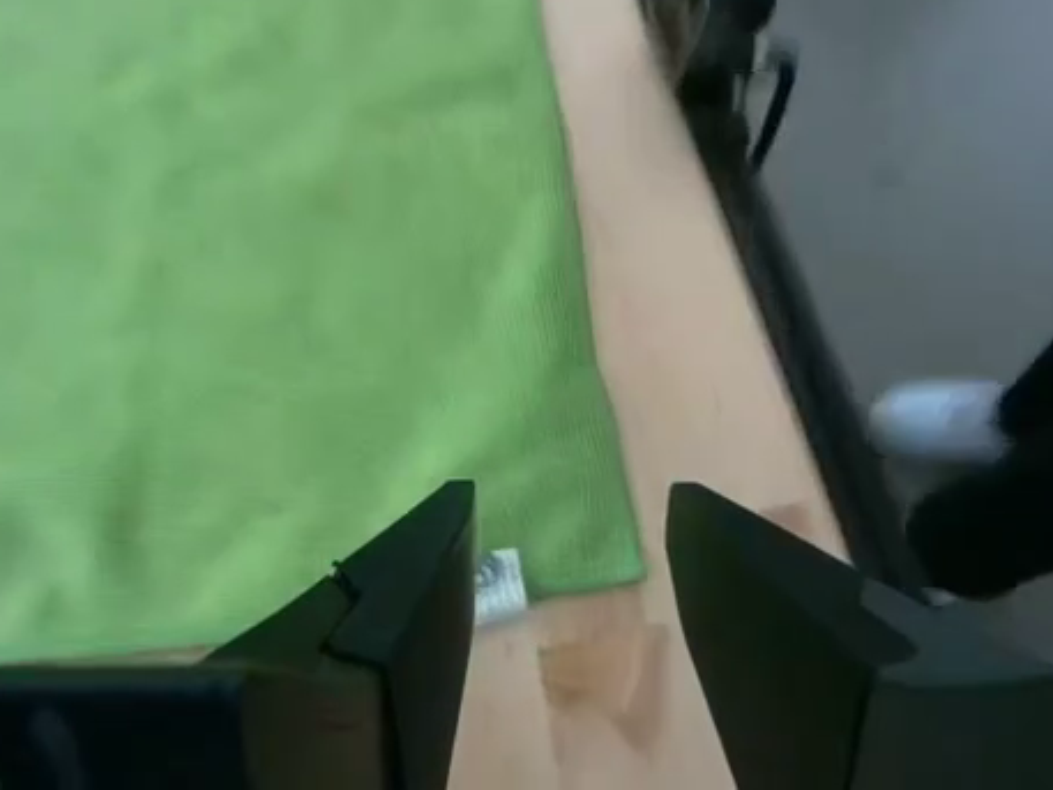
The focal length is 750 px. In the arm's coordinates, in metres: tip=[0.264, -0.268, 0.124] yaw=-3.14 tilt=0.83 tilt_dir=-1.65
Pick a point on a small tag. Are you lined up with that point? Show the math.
Small tag: pixel (498, 583)
Where the gripper would land, going straight down: (506, 636)
Error right in the image ~ -0.002 m
Error up in the image ~ 0.014 m
Image right, in the arm's axes = (cos(yaw), sin(yaw)) = (cos(-3.14), sin(-3.14)) = (-1.000, -0.002)
Image up, in the arm's axes = (-sin(yaw), cos(yaw)) = (0.002, -1.000)
Move = error right * image right + error up * image up = -0.002 * (-1.000, -0.002) + 0.014 * (0.002, -1.000) = (0.002, -0.014) m
Goal = tip + move = (0.264, -0.268) + (0.002, -0.014) = (0.266, -0.282) m
Length of the move = sqrt(0.002**2 + (-0.014)**2) = 0.014 m
Lined up (within 0.02 m)? 0.014 < 0.02, so yes
